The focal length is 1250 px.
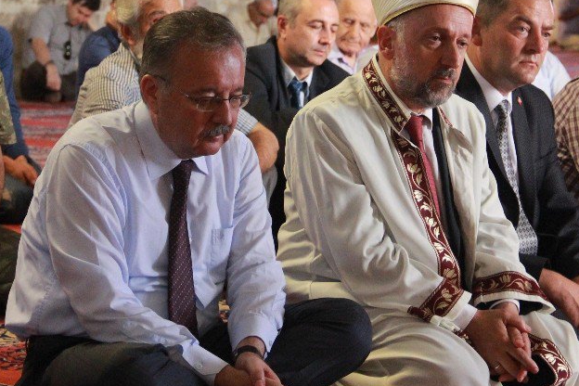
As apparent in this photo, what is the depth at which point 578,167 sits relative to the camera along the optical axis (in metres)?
4.36

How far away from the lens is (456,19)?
11.2 feet

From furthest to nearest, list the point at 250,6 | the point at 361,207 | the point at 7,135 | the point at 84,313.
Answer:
the point at 250,6 → the point at 7,135 → the point at 361,207 → the point at 84,313

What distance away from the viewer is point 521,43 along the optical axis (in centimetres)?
382

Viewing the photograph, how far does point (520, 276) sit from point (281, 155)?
155 cm

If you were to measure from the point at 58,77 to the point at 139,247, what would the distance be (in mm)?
9047

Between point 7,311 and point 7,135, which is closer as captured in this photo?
point 7,311

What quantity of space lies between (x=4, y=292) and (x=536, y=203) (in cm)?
179

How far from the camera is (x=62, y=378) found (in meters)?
2.78

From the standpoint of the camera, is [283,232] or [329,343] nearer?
[329,343]

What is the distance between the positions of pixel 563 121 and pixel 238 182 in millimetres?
1750

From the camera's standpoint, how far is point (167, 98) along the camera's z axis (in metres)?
2.84

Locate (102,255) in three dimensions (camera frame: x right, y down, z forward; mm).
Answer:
(-412, 138, 2753)

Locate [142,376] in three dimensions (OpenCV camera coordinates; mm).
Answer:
(-317, 395, 2697)

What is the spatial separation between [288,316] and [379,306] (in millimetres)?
288

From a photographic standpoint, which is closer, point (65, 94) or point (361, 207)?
point (361, 207)

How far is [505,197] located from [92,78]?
162 cm

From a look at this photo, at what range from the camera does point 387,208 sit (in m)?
3.31

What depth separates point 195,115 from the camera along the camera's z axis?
2802 mm

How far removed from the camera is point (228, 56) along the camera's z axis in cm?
280

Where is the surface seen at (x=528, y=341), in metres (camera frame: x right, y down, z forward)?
(0.61, 0.38, 3.20)

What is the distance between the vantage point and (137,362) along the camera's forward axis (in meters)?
2.71

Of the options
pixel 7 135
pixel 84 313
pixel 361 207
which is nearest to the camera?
pixel 84 313
